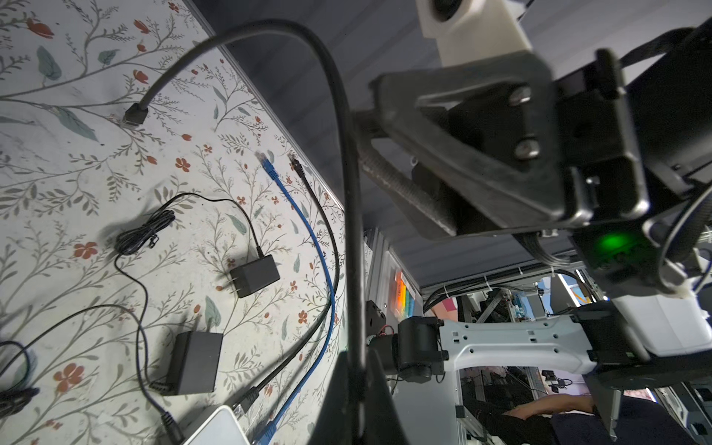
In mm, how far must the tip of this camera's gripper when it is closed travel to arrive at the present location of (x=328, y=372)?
340

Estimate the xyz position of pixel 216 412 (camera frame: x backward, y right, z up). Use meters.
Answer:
(-0.232, -0.130, -0.164)

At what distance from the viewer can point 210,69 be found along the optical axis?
0.39 m

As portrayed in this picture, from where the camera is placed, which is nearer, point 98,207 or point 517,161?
point 517,161

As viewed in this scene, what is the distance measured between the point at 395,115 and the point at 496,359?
0.41 m

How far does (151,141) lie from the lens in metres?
0.28

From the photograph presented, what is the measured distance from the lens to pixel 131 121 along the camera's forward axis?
0.26 meters

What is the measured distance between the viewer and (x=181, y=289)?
0.26 metres

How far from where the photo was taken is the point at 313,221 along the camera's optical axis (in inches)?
18.64

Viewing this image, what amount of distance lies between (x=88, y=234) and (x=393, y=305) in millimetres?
560

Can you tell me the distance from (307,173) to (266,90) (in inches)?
7.50

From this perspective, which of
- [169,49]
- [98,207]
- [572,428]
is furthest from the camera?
[572,428]

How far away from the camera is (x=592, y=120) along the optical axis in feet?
0.32

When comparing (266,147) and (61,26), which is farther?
(266,147)

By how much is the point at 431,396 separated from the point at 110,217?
721mm

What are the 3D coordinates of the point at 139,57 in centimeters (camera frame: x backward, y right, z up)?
(-30.0, -26.1, 18.7)

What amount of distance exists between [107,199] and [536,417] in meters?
1.56

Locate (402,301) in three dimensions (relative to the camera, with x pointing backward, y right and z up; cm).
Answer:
(-68.0, 12.5, -19.9)

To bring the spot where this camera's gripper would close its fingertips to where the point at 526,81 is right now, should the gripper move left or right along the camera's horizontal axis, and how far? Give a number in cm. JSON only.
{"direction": "right", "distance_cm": 6.6}

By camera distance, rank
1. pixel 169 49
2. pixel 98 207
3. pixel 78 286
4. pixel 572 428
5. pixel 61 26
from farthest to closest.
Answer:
1. pixel 572 428
2. pixel 169 49
3. pixel 61 26
4. pixel 98 207
5. pixel 78 286

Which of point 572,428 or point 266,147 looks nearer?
point 266,147

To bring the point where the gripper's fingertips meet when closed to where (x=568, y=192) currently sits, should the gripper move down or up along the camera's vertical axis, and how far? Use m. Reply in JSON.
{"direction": "up", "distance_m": 0.061}

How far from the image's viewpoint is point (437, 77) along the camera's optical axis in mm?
84

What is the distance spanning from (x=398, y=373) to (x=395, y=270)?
0.31 metres

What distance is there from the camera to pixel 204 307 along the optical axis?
272 millimetres

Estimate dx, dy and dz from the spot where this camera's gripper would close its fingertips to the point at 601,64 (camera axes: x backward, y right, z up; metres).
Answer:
(-0.003, 0.097, 0.109)

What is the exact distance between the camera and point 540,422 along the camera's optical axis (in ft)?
3.46
